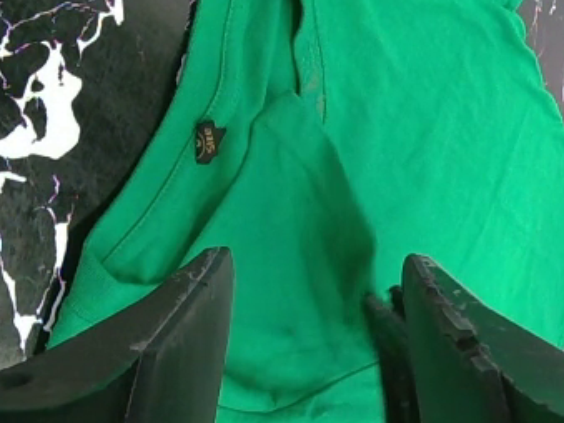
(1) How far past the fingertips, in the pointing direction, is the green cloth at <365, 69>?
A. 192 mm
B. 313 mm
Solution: A
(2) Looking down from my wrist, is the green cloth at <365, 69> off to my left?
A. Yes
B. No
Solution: B
